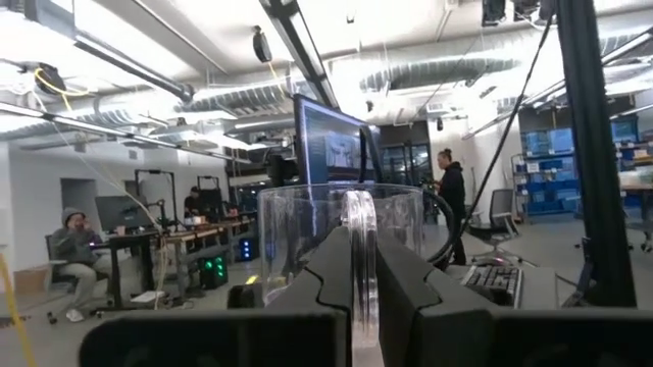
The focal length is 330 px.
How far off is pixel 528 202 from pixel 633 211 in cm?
149.4

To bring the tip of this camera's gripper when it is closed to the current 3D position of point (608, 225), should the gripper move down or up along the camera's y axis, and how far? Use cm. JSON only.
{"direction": "down", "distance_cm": 3.4}

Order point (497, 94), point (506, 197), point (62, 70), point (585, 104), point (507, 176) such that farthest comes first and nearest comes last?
point (507, 176) → point (497, 94) → point (506, 197) → point (62, 70) → point (585, 104)

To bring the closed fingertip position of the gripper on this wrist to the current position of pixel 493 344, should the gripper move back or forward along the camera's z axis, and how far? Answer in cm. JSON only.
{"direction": "back", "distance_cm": 7.3}

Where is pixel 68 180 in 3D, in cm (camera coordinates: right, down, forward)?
(-437.1, -8.7, 549.3)

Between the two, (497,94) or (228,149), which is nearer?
(497,94)

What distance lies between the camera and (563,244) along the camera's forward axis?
4.92 metres

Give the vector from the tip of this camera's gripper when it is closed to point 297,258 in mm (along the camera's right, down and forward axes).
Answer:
(-22, 8, 15)

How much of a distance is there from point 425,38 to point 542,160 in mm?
3603

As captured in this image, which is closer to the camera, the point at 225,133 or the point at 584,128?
the point at 584,128

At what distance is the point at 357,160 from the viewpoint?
1.27 m

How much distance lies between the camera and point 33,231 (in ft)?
16.37

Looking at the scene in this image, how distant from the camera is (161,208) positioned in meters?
4.62

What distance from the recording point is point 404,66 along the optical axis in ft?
13.38

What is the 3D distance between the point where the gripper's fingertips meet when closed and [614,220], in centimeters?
48.9

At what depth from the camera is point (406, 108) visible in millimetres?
5623

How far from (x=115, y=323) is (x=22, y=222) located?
6677 millimetres

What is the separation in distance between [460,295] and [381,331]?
29mm

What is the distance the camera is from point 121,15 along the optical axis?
10.434 ft

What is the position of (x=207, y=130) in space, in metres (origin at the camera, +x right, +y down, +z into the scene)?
(-2.044, -0.932, 5.560)

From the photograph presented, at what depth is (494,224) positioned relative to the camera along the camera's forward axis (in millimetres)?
4634

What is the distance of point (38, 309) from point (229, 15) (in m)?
4.42

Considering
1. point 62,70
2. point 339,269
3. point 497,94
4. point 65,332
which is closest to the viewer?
point 339,269

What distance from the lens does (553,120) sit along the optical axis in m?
5.95

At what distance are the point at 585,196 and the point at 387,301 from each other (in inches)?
20.00

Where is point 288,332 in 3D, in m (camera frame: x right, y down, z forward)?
(-0.004, 0.016, 0.035)

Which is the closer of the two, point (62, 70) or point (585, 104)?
point (585, 104)
